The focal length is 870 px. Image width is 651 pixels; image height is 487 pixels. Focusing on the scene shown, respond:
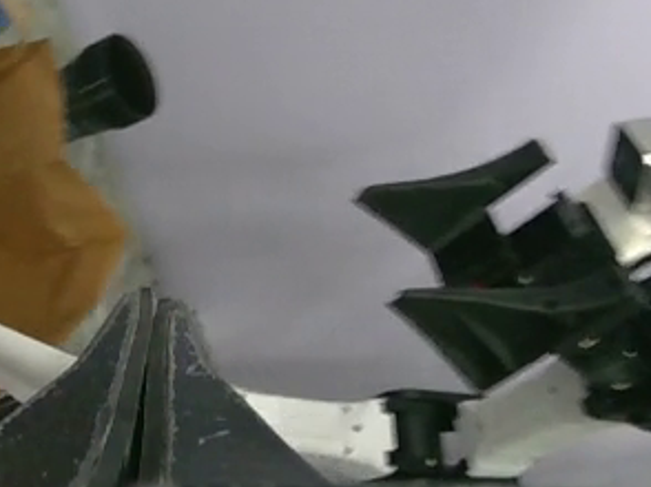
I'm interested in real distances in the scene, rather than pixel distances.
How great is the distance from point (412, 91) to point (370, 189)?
0.364 m

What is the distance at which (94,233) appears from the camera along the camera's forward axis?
42.9 centimetres

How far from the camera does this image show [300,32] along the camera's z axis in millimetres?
911

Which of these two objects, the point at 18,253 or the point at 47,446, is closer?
the point at 47,446

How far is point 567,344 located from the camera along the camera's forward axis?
1.622 feet

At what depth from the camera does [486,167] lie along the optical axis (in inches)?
22.31

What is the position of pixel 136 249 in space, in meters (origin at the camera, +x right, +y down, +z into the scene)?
(-0.221, 0.007, 0.995)

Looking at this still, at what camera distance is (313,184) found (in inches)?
36.84

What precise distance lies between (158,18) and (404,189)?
529 millimetres

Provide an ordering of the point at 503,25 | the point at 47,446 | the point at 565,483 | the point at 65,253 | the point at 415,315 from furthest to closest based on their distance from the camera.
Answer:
1. the point at 565,483
2. the point at 503,25
3. the point at 415,315
4. the point at 65,253
5. the point at 47,446

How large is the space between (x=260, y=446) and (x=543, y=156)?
1.630ft

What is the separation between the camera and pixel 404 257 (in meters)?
0.921

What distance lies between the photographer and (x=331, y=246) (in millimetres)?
942

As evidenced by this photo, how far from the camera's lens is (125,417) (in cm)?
9.1

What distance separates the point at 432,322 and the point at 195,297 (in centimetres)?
57.0

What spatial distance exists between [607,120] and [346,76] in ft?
0.825

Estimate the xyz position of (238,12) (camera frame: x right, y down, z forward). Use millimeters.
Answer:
(-95, -251, 931)

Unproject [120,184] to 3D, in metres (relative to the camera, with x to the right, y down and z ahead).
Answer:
(-0.238, -0.068, 0.988)

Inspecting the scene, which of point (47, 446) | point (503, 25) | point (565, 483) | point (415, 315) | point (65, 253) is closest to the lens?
point (47, 446)

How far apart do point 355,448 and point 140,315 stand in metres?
0.652

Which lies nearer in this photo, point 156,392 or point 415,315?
point 156,392

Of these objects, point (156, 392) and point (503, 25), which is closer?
point (156, 392)

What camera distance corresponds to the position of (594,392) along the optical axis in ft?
2.116
